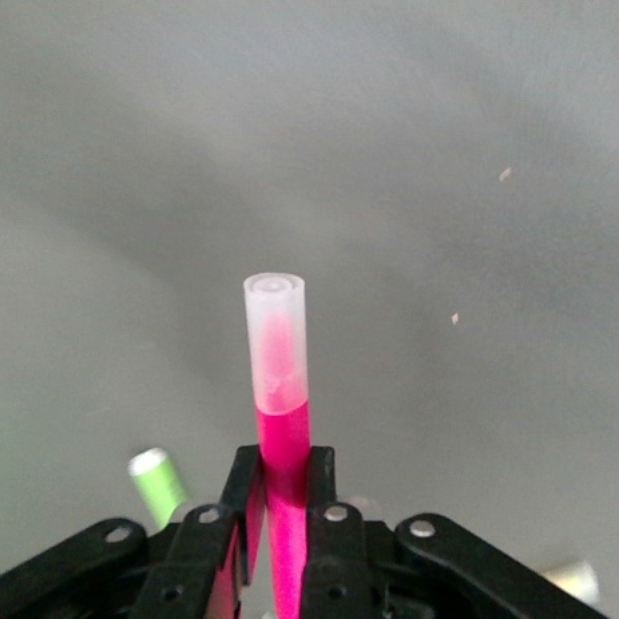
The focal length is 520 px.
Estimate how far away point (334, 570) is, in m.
0.09
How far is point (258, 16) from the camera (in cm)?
20.1
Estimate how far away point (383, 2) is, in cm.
19.2
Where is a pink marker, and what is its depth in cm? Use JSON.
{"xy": [272, 294], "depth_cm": 13.1}
